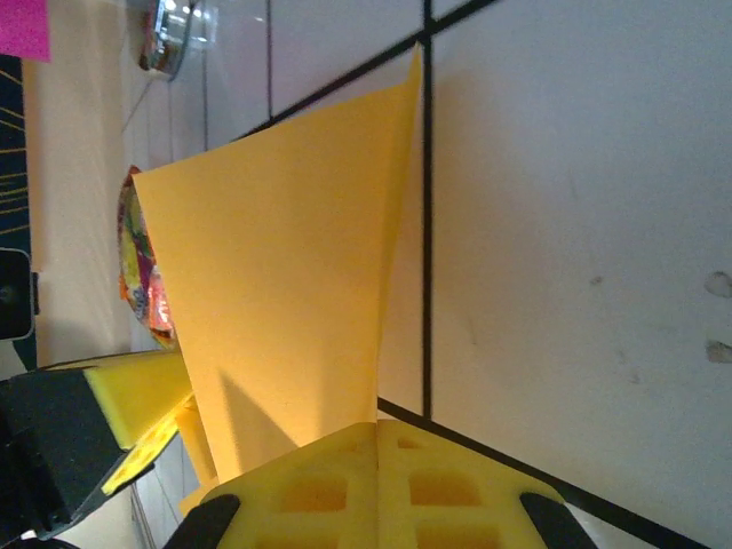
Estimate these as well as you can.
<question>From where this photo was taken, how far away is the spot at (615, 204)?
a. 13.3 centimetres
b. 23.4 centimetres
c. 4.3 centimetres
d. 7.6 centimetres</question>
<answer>d. 7.6 centimetres</answer>
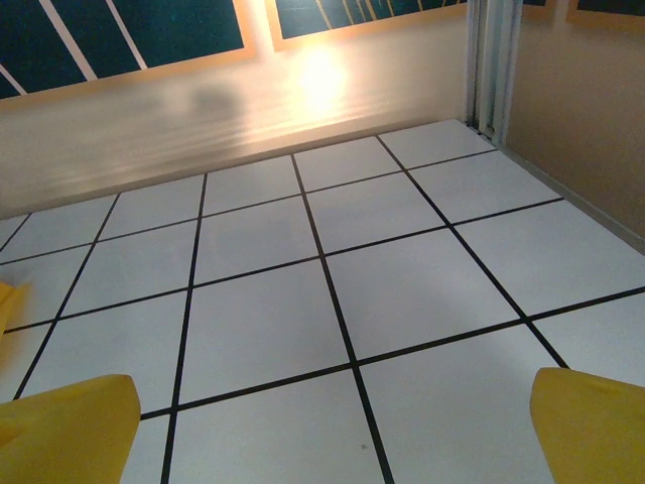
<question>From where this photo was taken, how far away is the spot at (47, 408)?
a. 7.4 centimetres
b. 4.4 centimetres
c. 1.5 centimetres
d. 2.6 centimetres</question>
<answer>a. 7.4 centimetres</answer>
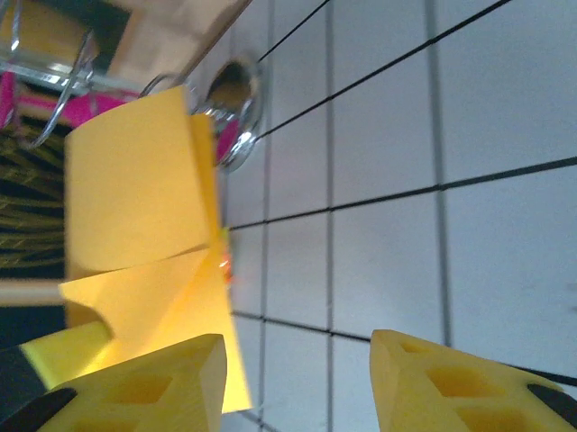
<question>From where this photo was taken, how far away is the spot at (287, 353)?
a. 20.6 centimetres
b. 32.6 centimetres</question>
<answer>b. 32.6 centimetres</answer>
